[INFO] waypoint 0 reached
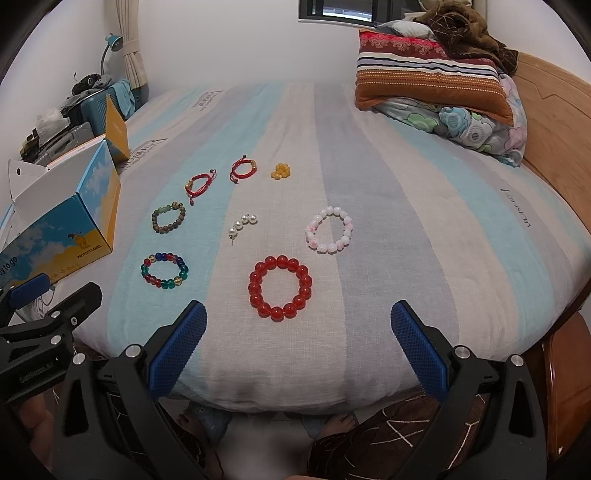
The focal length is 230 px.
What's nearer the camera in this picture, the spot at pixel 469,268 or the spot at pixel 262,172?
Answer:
the spot at pixel 469,268
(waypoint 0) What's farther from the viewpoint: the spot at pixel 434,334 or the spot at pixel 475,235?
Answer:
the spot at pixel 475,235
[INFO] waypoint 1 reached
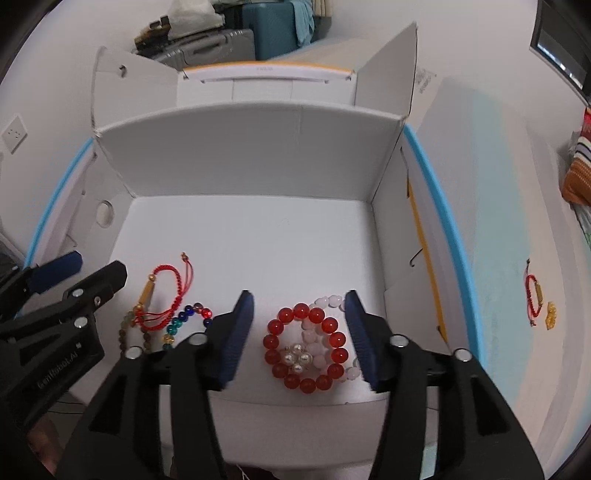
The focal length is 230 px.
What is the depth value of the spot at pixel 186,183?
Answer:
24.4 centimeters
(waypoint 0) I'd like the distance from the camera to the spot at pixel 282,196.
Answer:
35.0 centimeters
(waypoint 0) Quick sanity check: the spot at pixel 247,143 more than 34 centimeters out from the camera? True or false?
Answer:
true
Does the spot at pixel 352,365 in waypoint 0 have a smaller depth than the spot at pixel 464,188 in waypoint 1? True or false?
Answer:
true
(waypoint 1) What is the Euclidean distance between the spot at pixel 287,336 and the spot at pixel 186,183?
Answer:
20.7 centimeters
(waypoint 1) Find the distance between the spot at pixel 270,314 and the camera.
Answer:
19.8 centimeters
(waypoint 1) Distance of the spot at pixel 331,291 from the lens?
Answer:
21.1 centimeters
